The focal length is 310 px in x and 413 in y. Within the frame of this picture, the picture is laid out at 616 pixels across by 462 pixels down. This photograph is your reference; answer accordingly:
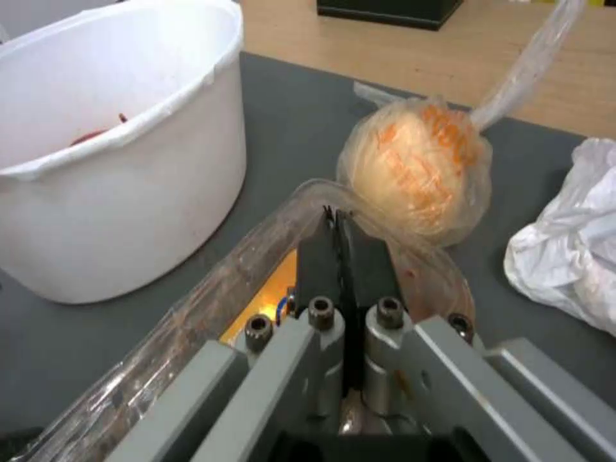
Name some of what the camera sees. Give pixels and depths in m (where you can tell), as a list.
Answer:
- clear-bagged tan bun (416, 171)
- crumpled white tissue (568, 249): 0.166 m

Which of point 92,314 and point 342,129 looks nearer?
point 92,314

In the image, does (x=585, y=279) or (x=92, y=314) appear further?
(x=92, y=314)

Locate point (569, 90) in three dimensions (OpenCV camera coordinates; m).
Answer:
(0.246, -0.098, 0.293)

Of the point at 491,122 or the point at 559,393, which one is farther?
the point at 491,122

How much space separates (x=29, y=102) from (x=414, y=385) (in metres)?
0.349

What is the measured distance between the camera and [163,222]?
0.624ft

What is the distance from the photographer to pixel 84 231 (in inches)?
6.46

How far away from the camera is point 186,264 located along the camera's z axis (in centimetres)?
22.8

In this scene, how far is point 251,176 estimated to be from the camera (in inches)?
10.92

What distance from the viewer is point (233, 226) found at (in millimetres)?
245

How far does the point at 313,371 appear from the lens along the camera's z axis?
0.275 ft

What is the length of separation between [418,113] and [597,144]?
0.105 meters

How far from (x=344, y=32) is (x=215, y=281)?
1.189 ft

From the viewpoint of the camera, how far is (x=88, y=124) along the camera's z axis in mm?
301

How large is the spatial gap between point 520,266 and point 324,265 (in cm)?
12.7

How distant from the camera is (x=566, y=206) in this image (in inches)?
6.93

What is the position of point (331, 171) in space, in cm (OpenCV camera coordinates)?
(1.9, -3.7, 26.8)
